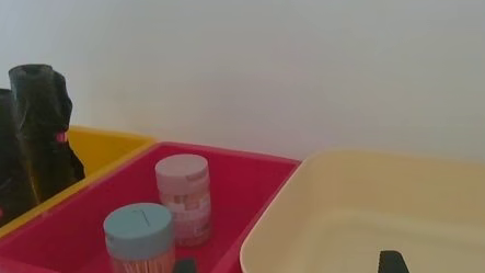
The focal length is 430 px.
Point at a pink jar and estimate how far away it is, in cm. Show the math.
Location: (182, 173)
Edges: (180, 154), (187, 246)
Apparent size = sqrt((187 - 180)**2 + (246 - 154)**2) = 92 px
Actual size ~ 8.9 cm
Depth = focal length * actual size / apparent size = 430 * 8.9 / 92 = 41.6 cm
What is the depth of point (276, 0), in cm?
46.0
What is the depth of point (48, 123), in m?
0.429
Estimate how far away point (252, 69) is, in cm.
50.2
